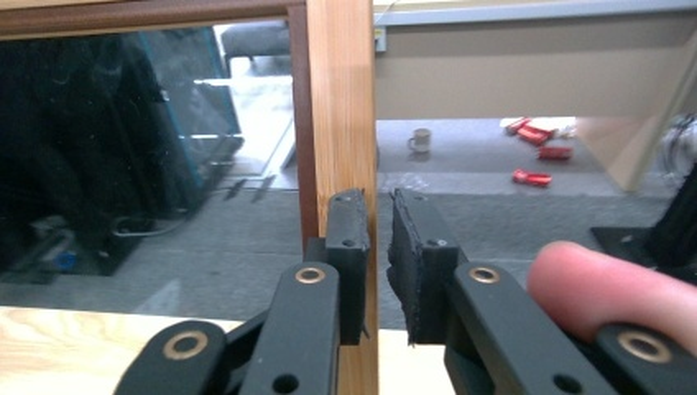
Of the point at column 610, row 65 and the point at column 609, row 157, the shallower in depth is the point at column 610, row 65.
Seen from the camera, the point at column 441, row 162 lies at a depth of 1.79 m.
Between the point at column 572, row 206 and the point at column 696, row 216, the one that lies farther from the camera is the point at column 572, row 206.
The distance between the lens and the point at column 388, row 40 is 1.26 m.
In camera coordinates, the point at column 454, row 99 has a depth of 1.36 m.
